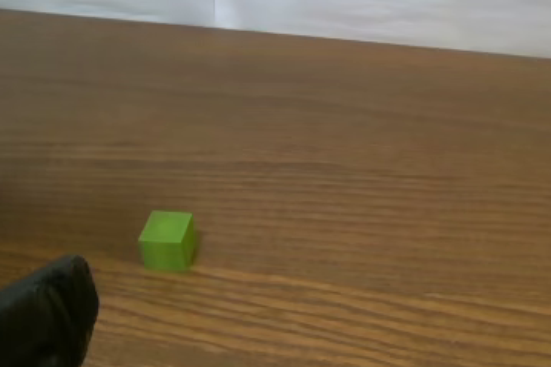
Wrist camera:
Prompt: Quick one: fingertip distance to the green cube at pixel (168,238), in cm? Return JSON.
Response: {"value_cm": 23.6}

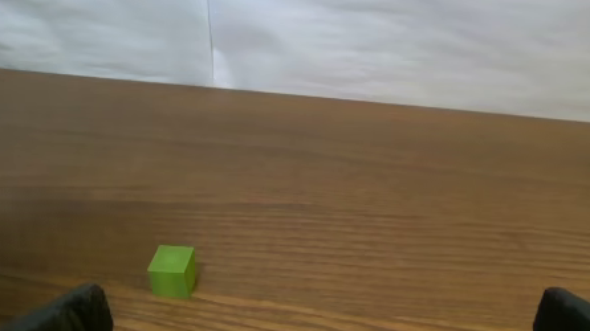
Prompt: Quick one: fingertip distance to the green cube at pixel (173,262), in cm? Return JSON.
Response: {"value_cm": 24.0}

